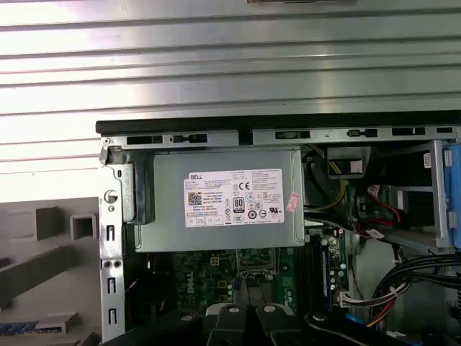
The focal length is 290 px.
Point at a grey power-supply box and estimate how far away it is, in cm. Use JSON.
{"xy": [221, 198], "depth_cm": 22.4}
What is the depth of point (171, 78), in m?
0.386
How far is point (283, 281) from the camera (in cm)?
36.5
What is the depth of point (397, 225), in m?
0.294
